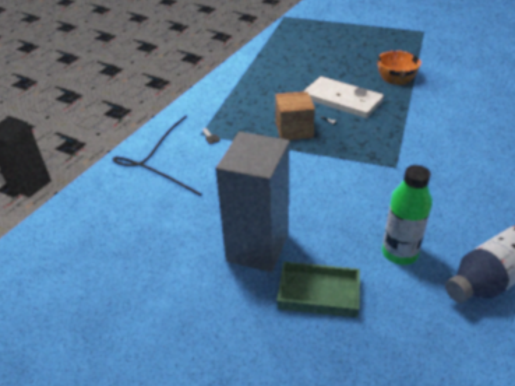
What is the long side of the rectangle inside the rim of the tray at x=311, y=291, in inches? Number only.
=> 3.6
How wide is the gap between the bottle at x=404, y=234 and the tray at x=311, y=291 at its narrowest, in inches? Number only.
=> 2.0
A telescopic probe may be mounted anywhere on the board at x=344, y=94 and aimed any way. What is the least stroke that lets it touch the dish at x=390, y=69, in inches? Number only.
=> 2.3
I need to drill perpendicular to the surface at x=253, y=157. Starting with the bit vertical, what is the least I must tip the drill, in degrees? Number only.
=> 0
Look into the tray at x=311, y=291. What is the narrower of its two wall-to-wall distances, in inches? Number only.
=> 2.2
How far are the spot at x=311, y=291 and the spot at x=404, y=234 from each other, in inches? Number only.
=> 5.4
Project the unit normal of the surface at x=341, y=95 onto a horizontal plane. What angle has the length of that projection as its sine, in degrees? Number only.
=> 2
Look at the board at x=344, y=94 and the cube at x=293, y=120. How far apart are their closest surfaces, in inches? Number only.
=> 2.4
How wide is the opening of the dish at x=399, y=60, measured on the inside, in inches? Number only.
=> 3.1
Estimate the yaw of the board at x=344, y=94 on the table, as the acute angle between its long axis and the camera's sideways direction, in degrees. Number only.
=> 34
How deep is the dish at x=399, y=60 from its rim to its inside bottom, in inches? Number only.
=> 1.4
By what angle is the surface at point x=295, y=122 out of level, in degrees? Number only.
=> 90
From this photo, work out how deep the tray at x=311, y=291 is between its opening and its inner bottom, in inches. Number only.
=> 0.6
